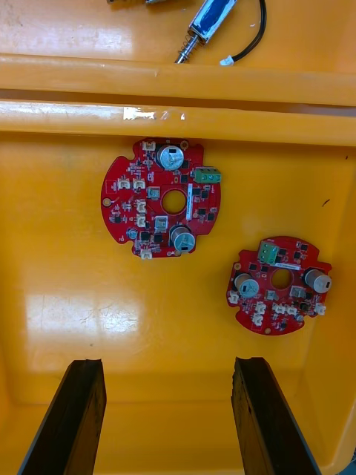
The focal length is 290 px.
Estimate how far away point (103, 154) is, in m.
0.214
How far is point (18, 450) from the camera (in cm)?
26.4
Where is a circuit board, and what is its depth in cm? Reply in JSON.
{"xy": [254, 286], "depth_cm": 23.2}
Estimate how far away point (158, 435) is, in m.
0.281
